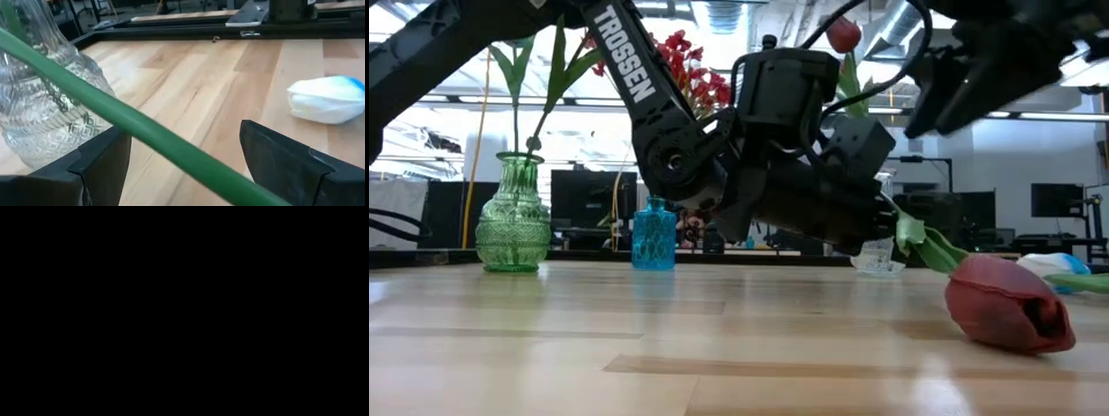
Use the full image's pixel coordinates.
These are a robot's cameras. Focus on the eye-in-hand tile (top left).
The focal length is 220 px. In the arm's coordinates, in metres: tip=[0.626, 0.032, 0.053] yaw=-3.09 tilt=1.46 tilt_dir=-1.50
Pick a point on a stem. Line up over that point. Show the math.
Stem: pixel (176, 148)
Spot straight below the gripper: (195, 195)
Gap right in the picture ~ -0.002 m
Gap up in the picture ~ -0.052 m (measured in the arm's xy plane; from this camera angle, the point appears above the landing spot)
Picture right, in the arm's axes = (cos(yaw), sin(yaw)) = (cos(-3.09), sin(-3.09)) = (-0.999, -0.052)
Picture up, in the arm's axes = (-sin(yaw), cos(yaw)) = (0.052, -0.999)
Move = gap right * picture right + gap up * picture up = -0.002 * (-0.999, -0.052) + (-0.052) * (0.052, -0.999) = (-0.001, 0.052) m
Target = tip + move = (0.626, 0.032) + (-0.001, 0.052) = (0.625, 0.084) m
Distance to move = sqrt((-0.001)**2 + 0.052**2) = 0.052 m
Lined up before the move (within 0.02 m)? 0.052 >= 0.02, so no
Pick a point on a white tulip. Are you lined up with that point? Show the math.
White tulip: pixel (327, 99)
Spot straight below the gripper: (195, 195)
Gap right in the picture ~ 0.095 m
Gap up in the picture ~ 0.037 m
Picture right, in the arm's axes = (cos(yaw), sin(yaw)) = (cos(-3.09), sin(-3.09)) = (-0.999, -0.052)
Picture up, in the arm's axes = (-sin(yaw), cos(yaw)) = (0.052, -0.999)
Move = gap right * picture right + gap up * picture up = 0.095 * (-0.999, -0.052) + 0.037 * (0.052, -0.999) = (-0.093, -0.042) m
Target = tip + move = (0.626, 0.032) + (-0.093, -0.042) = (0.533, -0.010) m
Distance to move = sqrt((-0.093)**2 + (-0.042)**2) = 0.102 m
Lined up (within 0.02 m)? 0.102 >= 0.02, so no
